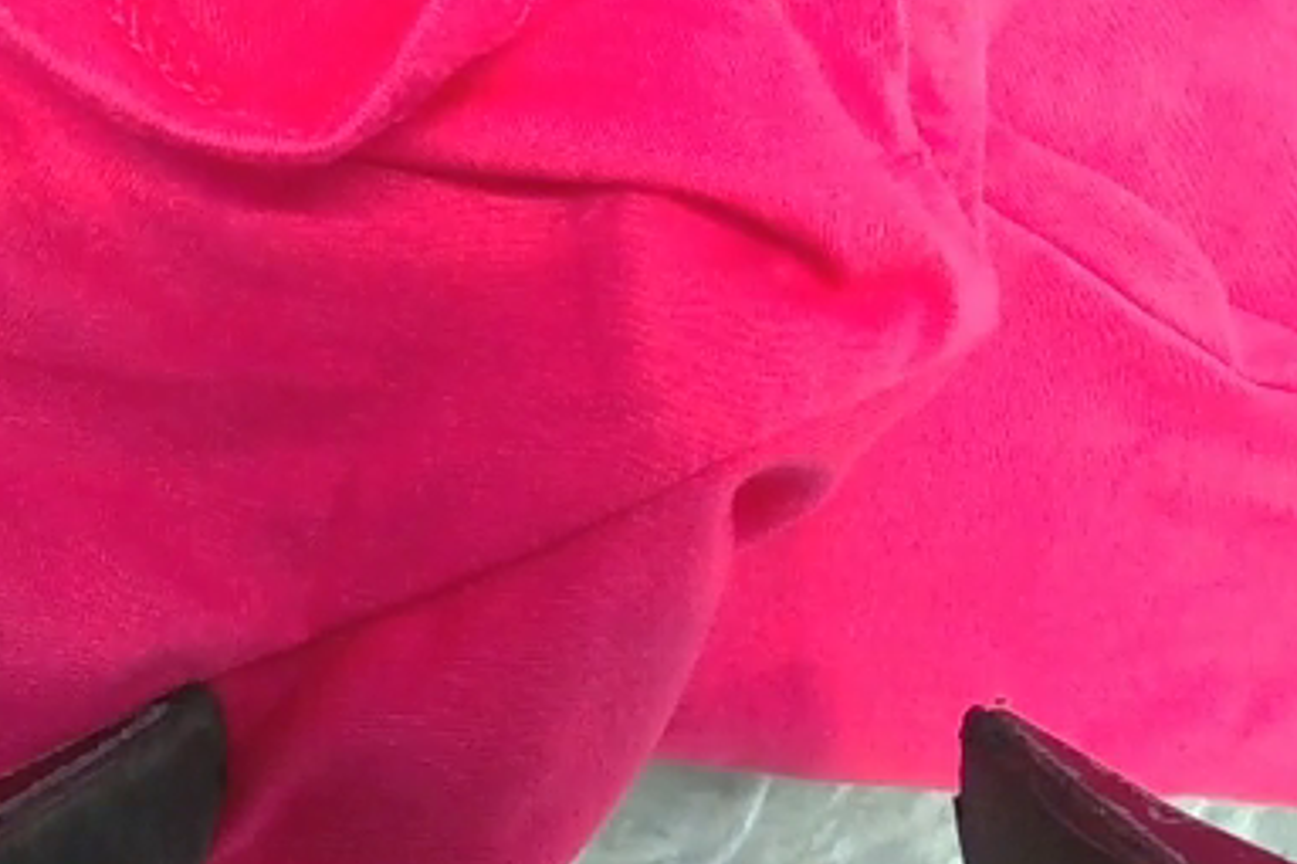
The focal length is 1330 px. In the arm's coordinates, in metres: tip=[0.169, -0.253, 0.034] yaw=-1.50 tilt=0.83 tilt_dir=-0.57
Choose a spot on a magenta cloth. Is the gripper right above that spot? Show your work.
Magenta cloth: pixel (533, 265)
Where the gripper would land: (543, 709)
Offset right in the picture: about 0.001 m
Offset up in the picture: about 0.050 m
Picture right, in the arm's axes = (cos(yaw), sin(yaw)) = (cos(-1.50), sin(-1.50)) = (0.071, -0.997)
Picture up, in the arm's axes = (-sin(yaw), cos(yaw)) = (0.997, 0.071)
Move = offset right * picture right + offset up * picture up = 0.001 * (0.071, -0.997) + 0.050 * (0.997, 0.071) = (0.050, 0.003) m
Target = tip + move = (0.169, -0.253) + (0.050, 0.003) = (0.219, -0.250) m
Length of the move = sqrt(0.050^2 + 0.003^2) = 0.050 m
Lined up (within 0.02 m)? 0.050 >= 0.02, so no
